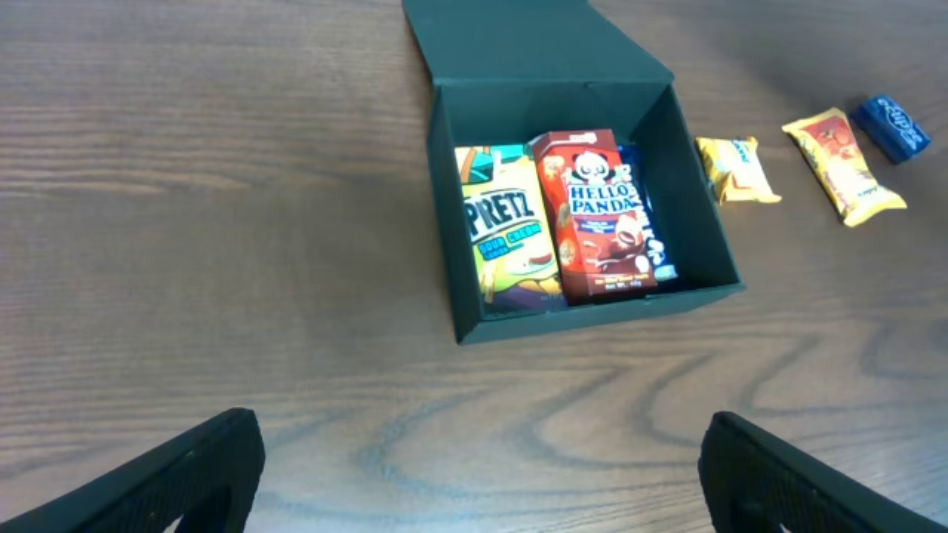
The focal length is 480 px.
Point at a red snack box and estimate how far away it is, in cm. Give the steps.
Pixel: (597, 215)
Edge pixels: (578, 132), (615, 292)
Span in the image = √((615 − 578)² + (292 − 132)²) = 164 px
True span ≈ 13.6 cm
Distance = focal length × true span ÷ span in the image = 480 × 13.6 ÷ 164 = 39.8 cm
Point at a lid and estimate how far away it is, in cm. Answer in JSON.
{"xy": [489, 39], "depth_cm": 41.2}
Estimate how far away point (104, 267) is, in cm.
34.2
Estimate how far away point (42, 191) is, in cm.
35.1
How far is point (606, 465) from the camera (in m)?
0.361
